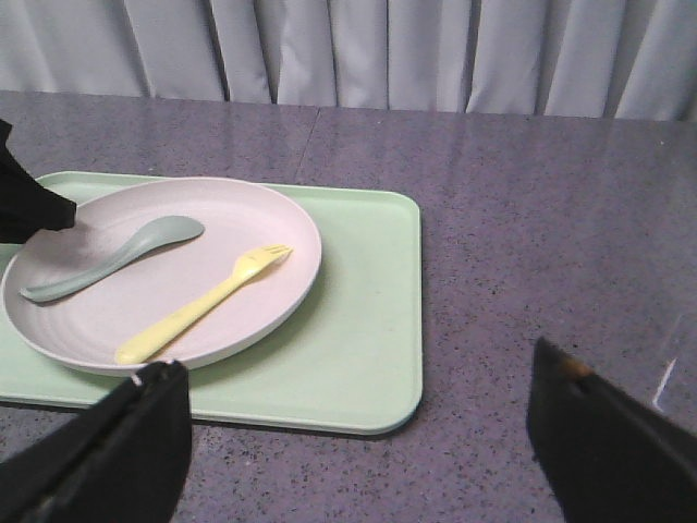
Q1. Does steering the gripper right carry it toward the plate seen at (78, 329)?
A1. Nope

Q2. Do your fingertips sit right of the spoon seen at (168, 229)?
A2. Yep

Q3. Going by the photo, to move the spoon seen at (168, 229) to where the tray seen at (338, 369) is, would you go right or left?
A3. Right

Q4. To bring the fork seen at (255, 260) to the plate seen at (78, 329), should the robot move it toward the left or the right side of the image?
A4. Left

